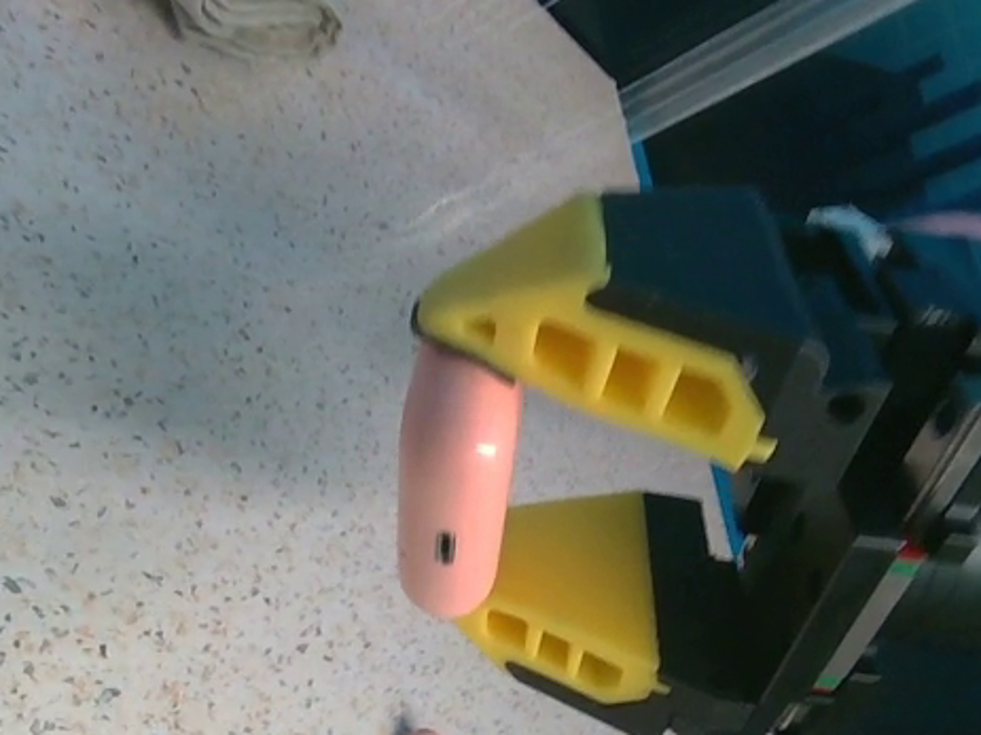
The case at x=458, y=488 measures 21 millimeters across.
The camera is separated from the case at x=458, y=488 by 147 millimeters.
